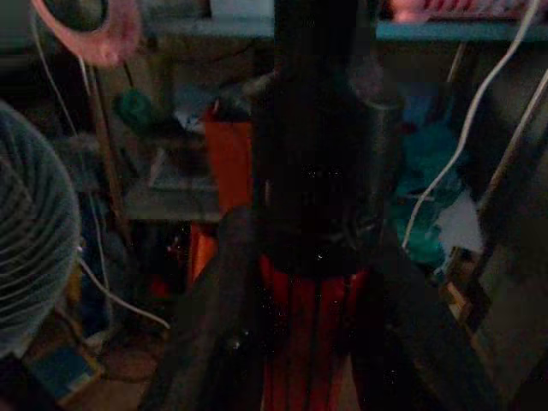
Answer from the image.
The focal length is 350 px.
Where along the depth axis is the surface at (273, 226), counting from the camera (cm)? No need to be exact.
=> ~6 cm
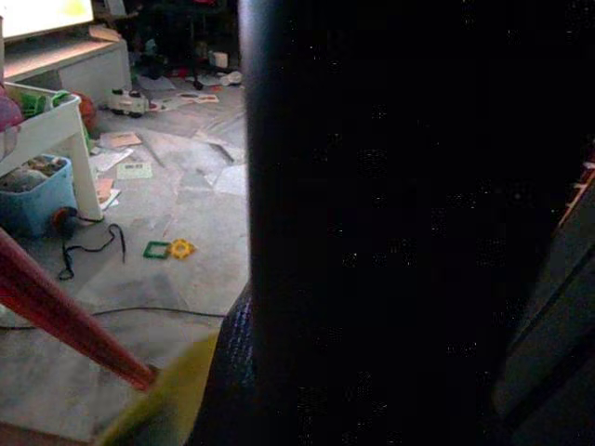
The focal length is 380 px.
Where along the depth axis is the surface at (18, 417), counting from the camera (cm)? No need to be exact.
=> ~75 cm
